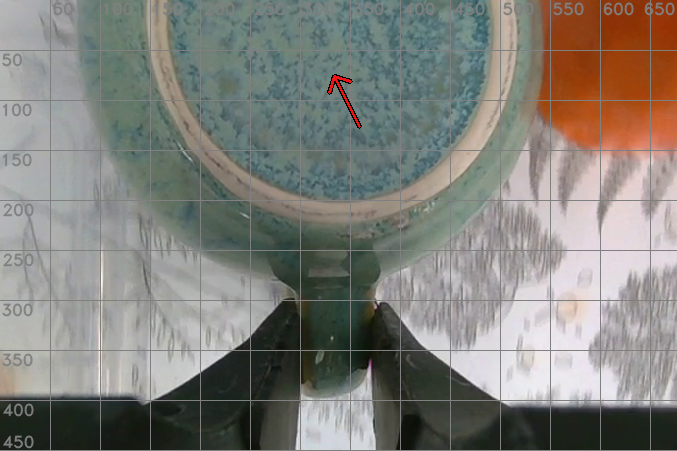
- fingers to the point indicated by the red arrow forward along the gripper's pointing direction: 0.7 centimeters
